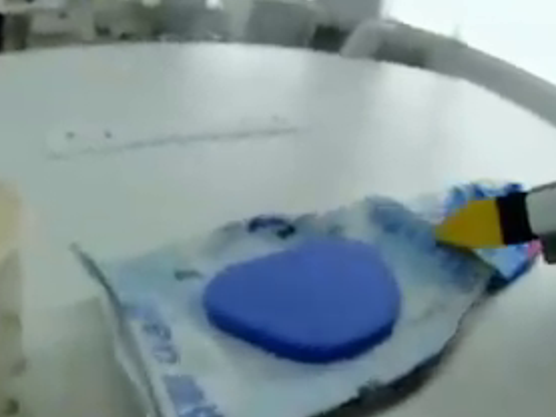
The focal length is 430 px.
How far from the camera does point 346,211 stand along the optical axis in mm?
285

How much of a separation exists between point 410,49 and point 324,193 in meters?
2.545

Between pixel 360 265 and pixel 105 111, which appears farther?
pixel 105 111

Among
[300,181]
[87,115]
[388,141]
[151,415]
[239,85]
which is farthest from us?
[239,85]

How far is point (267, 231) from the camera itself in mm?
253

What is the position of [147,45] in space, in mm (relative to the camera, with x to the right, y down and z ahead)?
(-269, -373, 875)

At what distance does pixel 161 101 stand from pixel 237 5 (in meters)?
2.196

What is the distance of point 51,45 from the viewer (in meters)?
2.366

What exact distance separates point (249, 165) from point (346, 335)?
198 mm

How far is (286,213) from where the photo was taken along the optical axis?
0.950 ft

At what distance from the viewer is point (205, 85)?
0.579 meters

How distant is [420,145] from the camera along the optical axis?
527 millimetres

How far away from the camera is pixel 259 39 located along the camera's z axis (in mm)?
2309

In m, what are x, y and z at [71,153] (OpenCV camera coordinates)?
(-0.163, -0.049, 0.314)

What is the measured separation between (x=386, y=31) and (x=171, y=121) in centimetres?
126.7

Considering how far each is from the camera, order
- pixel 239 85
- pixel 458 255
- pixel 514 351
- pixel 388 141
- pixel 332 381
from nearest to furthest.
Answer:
pixel 332 381 < pixel 514 351 < pixel 458 255 < pixel 388 141 < pixel 239 85

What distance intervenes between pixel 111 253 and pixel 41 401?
3.89 inches

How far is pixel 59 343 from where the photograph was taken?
0.152 metres

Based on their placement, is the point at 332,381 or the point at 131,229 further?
the point at 131,229

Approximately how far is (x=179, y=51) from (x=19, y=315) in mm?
820

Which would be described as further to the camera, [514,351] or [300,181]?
[300,181]

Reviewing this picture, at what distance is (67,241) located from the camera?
21.2cm

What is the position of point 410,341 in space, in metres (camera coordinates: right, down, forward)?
(0.065, 0.059, 0.187)
